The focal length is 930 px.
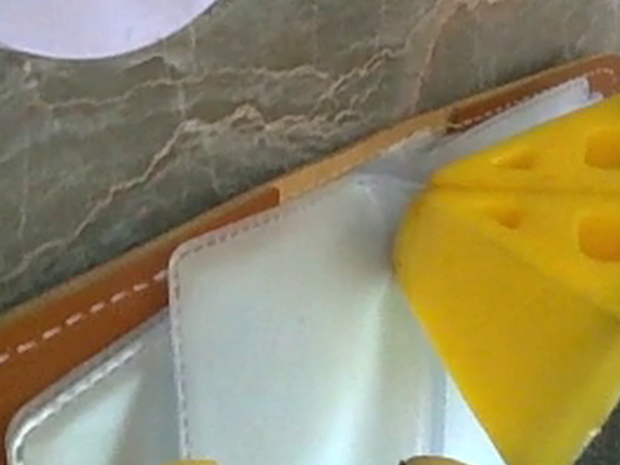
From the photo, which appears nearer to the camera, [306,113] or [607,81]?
[306,113]

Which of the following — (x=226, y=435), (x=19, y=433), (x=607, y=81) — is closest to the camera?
(x=19, y=433)

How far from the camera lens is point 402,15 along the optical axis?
134mm

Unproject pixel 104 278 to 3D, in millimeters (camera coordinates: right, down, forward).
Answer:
(-22, 5, 99)

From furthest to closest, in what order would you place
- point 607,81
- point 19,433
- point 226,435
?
1. point 607,81
2. point 226,435
3. point 19,433

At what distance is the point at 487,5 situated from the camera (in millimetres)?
151

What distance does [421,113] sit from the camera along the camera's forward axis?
0.477ft

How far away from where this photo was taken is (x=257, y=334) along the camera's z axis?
0.119 m

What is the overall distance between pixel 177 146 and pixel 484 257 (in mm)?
41

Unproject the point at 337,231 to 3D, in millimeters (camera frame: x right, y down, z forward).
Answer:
(4, 0, 128)

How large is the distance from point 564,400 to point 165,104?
5.9 cm

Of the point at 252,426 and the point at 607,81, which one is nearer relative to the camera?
the point at 252,426

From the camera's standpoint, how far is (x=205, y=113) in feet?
0.362

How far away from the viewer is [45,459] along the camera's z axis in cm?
9.6

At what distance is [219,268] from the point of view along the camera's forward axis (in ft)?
0.368

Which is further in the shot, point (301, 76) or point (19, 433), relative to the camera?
point (301, 76)

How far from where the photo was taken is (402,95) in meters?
0.140

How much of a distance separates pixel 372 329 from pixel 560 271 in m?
0.036

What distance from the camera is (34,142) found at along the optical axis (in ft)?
0.307

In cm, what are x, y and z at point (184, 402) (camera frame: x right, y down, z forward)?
(-1.5, 2.0, 11.1)

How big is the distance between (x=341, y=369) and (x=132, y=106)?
53mm

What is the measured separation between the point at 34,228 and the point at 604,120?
0.082 meters
